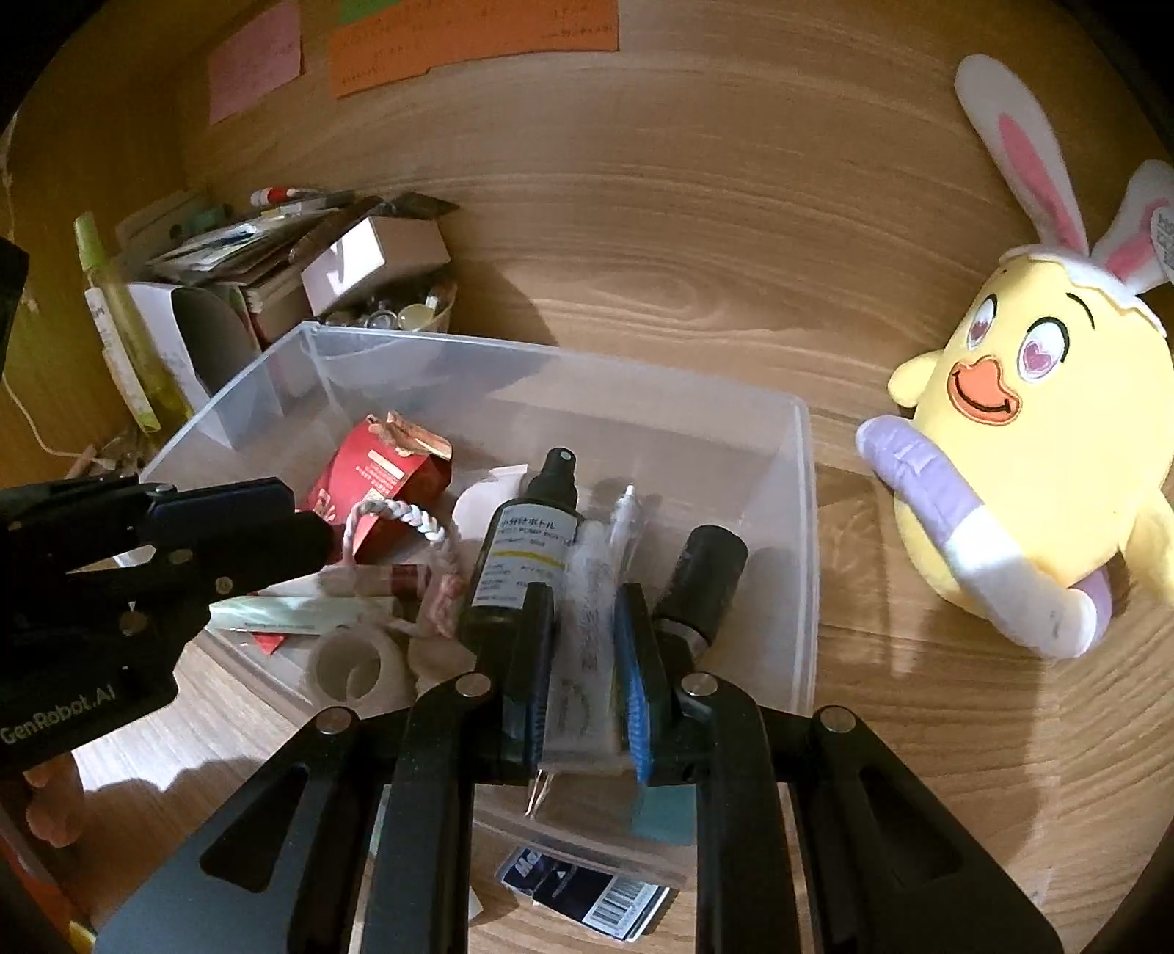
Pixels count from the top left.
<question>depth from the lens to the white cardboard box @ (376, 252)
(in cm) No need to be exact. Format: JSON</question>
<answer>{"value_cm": 21}</answer>
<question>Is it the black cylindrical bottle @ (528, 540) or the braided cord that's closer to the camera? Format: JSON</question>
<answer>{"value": "black cylindrical bottle"}</answer>
